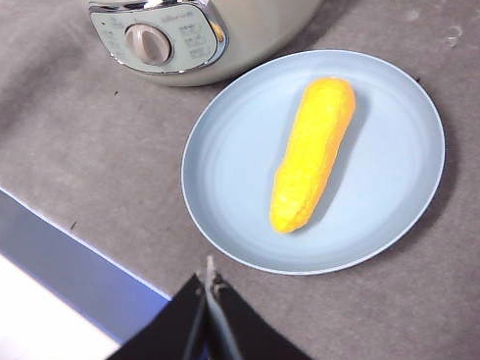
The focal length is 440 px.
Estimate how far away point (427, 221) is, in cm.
30.9
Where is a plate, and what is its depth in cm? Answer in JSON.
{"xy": [224, 175], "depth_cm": 37.7}
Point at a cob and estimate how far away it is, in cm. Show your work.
Pixel: (312, 155)
Edge pixels: (278, 232), (339, 77)
Size in the image = sqrt((339 - 278)**2 + (232 - 77)**2) = 167 px
Real size ~ 13.0 cm
Distance = focal length * real size / size in the image = 440 * 13.0 / 167 = 34.3 cm
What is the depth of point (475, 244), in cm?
29.2
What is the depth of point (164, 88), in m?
0.461
